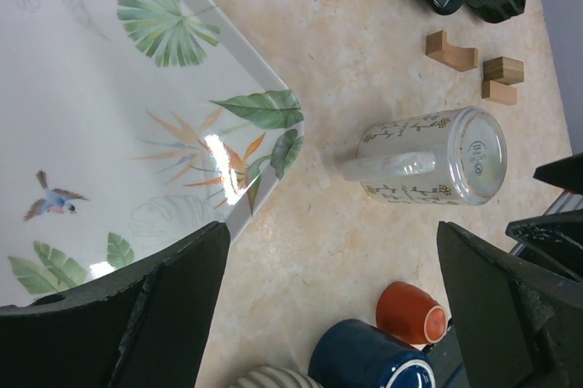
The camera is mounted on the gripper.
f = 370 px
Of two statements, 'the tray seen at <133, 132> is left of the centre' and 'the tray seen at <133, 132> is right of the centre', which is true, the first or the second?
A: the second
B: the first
B

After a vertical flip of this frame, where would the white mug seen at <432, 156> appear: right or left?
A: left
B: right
B

